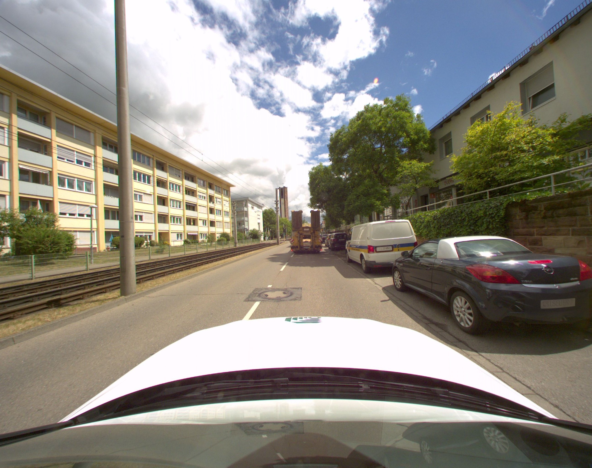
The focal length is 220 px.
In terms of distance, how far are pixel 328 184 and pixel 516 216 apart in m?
10.1

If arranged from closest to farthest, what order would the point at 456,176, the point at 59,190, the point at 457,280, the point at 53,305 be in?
1. the point at 457,280
2. the point at 53,305
3. the point at 456,176
4. the point at 59,190

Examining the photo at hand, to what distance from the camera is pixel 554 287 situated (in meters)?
2.77

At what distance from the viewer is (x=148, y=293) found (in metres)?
6.01

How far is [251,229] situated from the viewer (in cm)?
7123

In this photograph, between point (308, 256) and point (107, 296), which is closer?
point (107, 296)

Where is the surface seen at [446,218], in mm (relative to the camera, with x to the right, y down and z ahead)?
(4851, -466, 7358)

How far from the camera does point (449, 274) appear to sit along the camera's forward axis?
11.9 ft

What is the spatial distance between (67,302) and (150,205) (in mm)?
29185

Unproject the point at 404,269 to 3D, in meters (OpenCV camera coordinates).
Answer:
(2.52, 0.88, 5.34)

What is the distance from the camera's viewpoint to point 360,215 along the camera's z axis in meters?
12.2

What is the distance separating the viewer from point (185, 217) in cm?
3791

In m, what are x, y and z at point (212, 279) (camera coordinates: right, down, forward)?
(-3.16, 1.65, 7.97)

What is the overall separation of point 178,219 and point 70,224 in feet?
50.8

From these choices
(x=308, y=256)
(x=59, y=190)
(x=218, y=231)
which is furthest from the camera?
(x=218, y=231)

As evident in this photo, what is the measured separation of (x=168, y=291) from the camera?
6.36m

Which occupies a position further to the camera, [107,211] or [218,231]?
[218,231]

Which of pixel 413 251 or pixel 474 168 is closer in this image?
pixel 413 251

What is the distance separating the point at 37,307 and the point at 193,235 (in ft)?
126

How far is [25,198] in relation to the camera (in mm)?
18426

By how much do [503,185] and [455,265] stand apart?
3.72m

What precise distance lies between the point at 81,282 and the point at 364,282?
1168 centimetres

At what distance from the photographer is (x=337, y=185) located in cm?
1387
